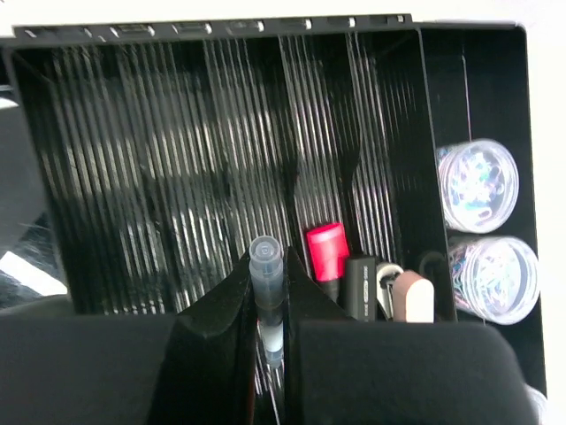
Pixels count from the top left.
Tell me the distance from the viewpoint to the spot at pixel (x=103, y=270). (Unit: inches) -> approximately 7.7 in
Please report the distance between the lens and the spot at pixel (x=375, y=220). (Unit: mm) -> approximately 249 mm
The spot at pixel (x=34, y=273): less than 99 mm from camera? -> no
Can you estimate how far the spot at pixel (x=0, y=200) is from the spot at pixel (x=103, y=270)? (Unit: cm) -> approximately 6.3 cm
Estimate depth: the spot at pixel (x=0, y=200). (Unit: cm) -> approximately 18.1 cm
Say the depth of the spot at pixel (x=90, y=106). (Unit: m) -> approximately 0.191 m
